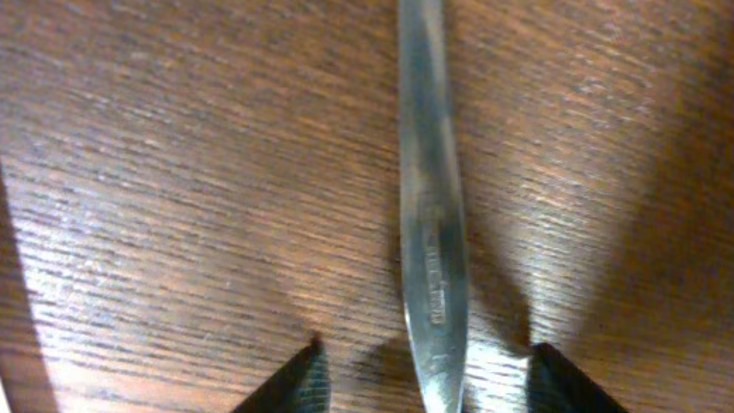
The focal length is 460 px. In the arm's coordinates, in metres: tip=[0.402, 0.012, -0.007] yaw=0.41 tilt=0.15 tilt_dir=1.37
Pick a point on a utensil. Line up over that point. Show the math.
Utensil: pixel (434, 247)
Going straight down, the gripper lands at: (426, 369)
Gap right in the image ≈ 0.001 m
Gap up in the image ≈ 0.028 m
Image right, in the arm's axes = (cos(yaw), sin(yaw)) = (cos(0.41), sin(0.41)) = (0.917, 0.399)
Image up, in the arm's axes = (-sin(yaw), cos(yaw)) = (-0.399, 0.917)
Move = gap right × image right + gap up × image up = 0.001 × (0.917, 0.399) + 0.028 × (-0.399, 0.917) = (-0.010, 0.026) m
Target = tip + move = (0.402, 0.012) + (-0.010, 0.026) = (0.392, 0.038) m
Length of the move = √((-0.010)² + 0.026²) = 0.028 m
Already lined up (within 0.02 m)? 0.028 ≥ 0.02, so no
